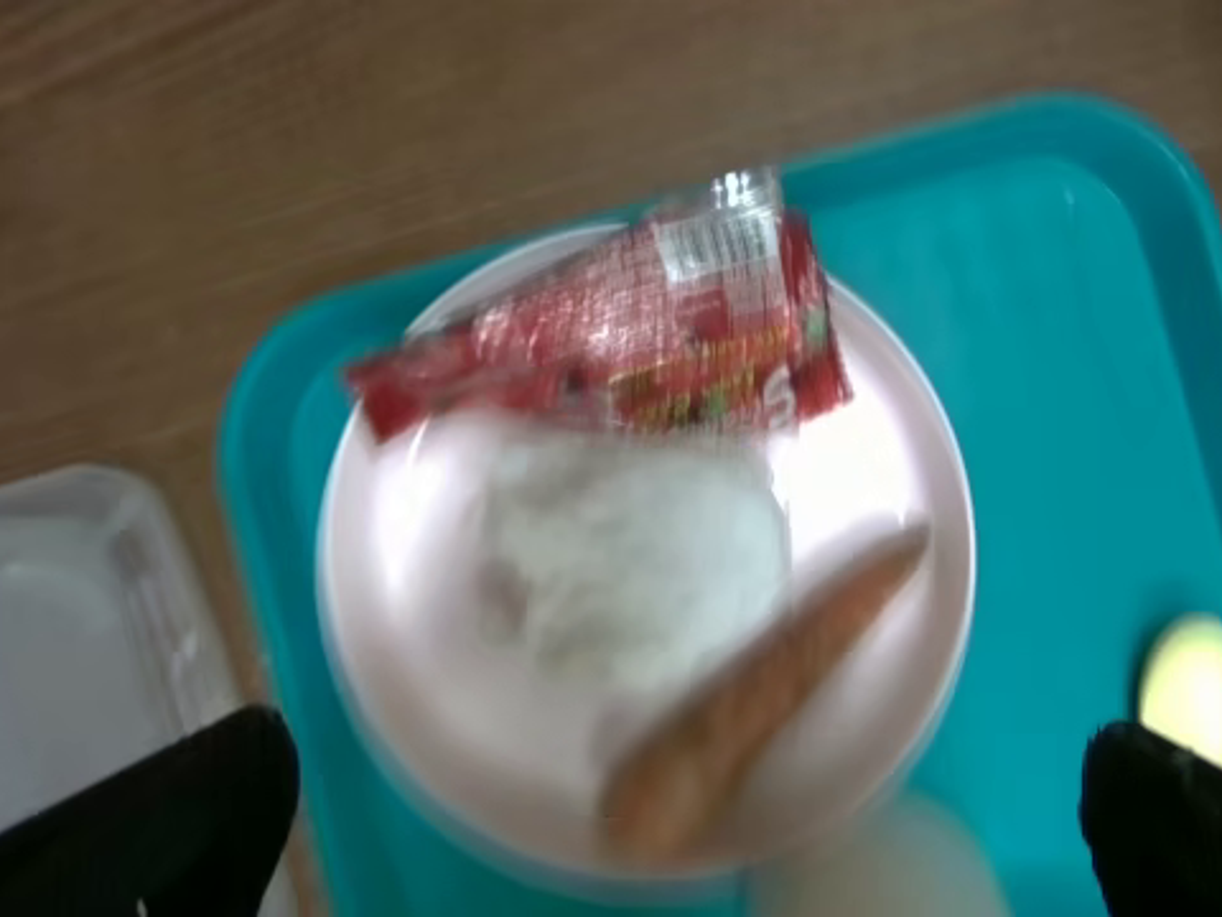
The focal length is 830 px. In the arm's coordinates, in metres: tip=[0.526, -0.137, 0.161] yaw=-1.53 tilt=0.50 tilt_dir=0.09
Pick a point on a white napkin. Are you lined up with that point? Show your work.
White napkin: pixel (627, 546)
Spot straight below the gripper: (703, 600)
Error right in the picture ≈ -0.020 m
Error up in the picture ≈ 0.016 m
Picture right, in the arm's axes = (cos(yaw), sin(yaw)) = (cos(-1.53), sin(-1.53)) = (0.041, -0.999)
Picture up, in the arm's axes = (-sin(yaw), cos(yaw)) = (0.999, 0.041)
Move = error right × picture right + error up × picture up = -0.020 × (0.041, -0.999) + 0.016 × (0.999, 0.041) = (0.015, 0.021) m
Goal = tip + move = (0.526, -0.137) + (0.015, 0.021) = (0.541, -0.116) m
Length of the move = √(0.015² + 0.021²) = 0.026 m
Lined up (within 0.02 m)? 0.026 ≥ 0.02, so no
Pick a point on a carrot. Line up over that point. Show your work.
Carrot: pixel (754, 689)
Spot straight below the gripper: (703, 600)
Error right in the picture ≈ 0.015 m
Error up in the picture ≈ -0.024 m
Picture right, in the arm's axes = (cos(yaw), sin(yaw)) = (cos(-1.53), sin(-1.53)) = (0.041, -0.999)
Picture up, in the arm's axes = (-sin(yaw), cos(yaw)) = (0.999, 0.041)
Move = error right × picture right + error up × picture up = 0.015 × (0.041, -0.999) + (-0.024) × (0.999, 0.041) = (-0.023, -0.016) m
Goal = tip + move = (0.526, -0.137) + (-0.023, -0.016) = (0.503, -0.153) m
Length of the move = √((-0.023)² + (-0.016)²) = 0.028 m
Lined up already (within 0.02 m)? 0.028 ≥ 0.02, so no
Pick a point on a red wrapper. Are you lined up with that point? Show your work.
Red wrapper: pixel (627, 337)
Spot straight below the gripper: (703, 600)
Error right in the picture ≈ -0.020 m
Error up in the picture ≈ 0.072 m
Picture right, in the arm's axes = (cos(yaw), sin(yaw)) = (cos(-1.53), sin(-1.53)) = (0.041, -0.999)
Picture up, in the arm's axes = (-sin(yaw), cos(yaw)) = (0.999, 0.041)
Move = error right × picture right + error up × picture up = -0.020 × (0.041, -0.999) + 0.072 × (0.999, 0.041) = (0.071, 0.023) m
Goal = tip + move = (0.526, -0.137) + (0.071, 0.023) = (0.597, -0.114) m
Length of the move = √(0.071² + 0.023²) = 0.075 m
Lined up (within 0.02 m)? 0.075 ≥ 0.02, so no
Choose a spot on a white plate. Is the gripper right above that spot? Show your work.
White plate: pixel (388, 666)
Spot straight below the gripper: (703, 600)
Error right in the picture ≈ -0.094 m
Error up in the picture ≈ -0.021 m
Picture right, in the arm's axes = (cos(yaw), sin(yaw)) = (cos(-1.53), sin(-1.53)) = (0.041, -0.999)
Picture up, in the arm's axes = (-sin(yaw), cos(yaw)) = (0.999, 0.041)
Move = error right × picture right + error up × picture up = -0.094 × (0.041, -0.999) + (-0.021) × (0.999, 0.041) = (-0.025, 0.093) m
Goal = tip + move = (0.526, -0.137) + (-0.025, 0.093) = (0.501, -0.044) m
Length of the move = √((-0.025)² + 0.093²) = 0.096 m
Lined up (within 0.02 m)? 0.096 ≥ 0.02, so no
